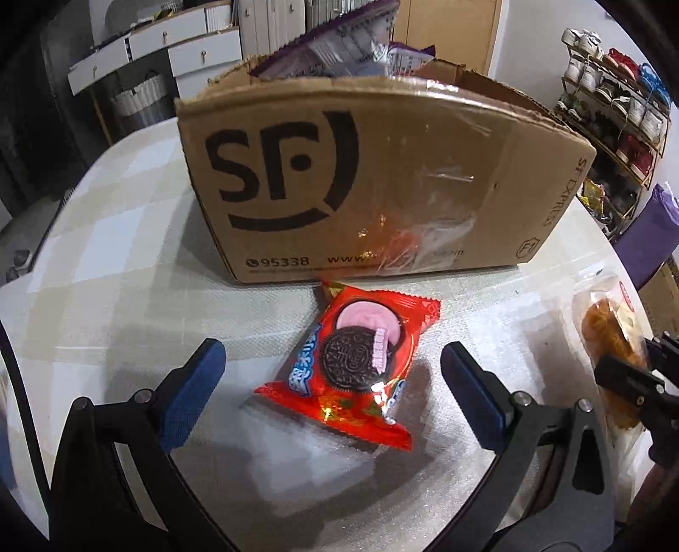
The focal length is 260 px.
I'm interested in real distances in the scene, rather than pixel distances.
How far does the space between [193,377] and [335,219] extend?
0.08 meters

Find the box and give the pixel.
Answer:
(382, 182)

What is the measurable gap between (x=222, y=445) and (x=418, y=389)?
0.08 meters

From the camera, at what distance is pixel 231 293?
123 mm

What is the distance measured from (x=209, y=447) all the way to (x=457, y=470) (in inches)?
4.00

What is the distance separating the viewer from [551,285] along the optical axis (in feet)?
0.41

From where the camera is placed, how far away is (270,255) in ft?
0.36

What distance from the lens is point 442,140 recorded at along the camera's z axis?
0.07m

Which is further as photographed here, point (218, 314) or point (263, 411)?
point (218, 314)

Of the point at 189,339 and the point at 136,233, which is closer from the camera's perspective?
the point at 189,339

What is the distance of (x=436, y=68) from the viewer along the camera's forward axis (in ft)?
0.45

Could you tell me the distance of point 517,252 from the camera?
12.0 centimetres

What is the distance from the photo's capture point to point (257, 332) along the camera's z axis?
0.11 m

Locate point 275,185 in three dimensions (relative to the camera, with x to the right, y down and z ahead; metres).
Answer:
(-0.019, -0.027, 0.082)

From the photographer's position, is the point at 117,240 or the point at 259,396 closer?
the point at 259,396

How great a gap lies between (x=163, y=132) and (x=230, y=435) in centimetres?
33.8

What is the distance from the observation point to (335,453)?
8.2 cm

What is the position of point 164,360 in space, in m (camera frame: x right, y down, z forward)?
(-0.080, 0.044, 0.100)
